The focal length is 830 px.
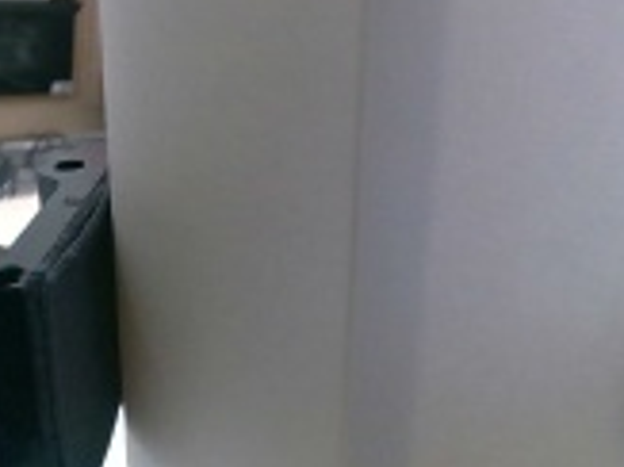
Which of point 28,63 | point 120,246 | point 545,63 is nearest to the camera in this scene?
point 545,63

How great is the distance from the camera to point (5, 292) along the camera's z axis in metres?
0.074

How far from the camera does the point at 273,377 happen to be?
7.6 centimetres

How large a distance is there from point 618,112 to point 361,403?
0.108ft

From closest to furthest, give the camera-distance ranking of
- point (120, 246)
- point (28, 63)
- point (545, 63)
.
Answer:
point (545, 63), point (120, 246), point (28, 63)

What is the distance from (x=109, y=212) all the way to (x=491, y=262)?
4.2 centimetres

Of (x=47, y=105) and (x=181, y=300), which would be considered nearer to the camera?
(x=181, y=300)

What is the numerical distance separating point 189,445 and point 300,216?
1.18 inches

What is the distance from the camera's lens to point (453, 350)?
0.072m

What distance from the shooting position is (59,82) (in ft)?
9.256

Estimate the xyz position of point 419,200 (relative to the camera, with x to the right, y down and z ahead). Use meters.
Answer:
(0.009, -0.003, 0.067)

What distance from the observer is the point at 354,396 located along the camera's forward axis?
0.073 meters

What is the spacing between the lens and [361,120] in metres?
0.065

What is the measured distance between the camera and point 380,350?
0.072 metres

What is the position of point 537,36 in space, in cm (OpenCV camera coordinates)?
(1.7, -1.5, 6.4)

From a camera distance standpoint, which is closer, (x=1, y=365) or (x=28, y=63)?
(x=1, y=365)

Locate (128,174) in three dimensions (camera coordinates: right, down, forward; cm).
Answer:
(-1.8, -0.6, 8.1)

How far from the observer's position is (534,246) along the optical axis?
7.0 centimetres

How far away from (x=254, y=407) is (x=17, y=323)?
0.075ft

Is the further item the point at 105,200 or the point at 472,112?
the point at 105,200

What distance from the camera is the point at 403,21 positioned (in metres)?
0.062

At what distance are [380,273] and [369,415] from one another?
0.53 inches

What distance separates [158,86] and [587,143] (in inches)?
1.46
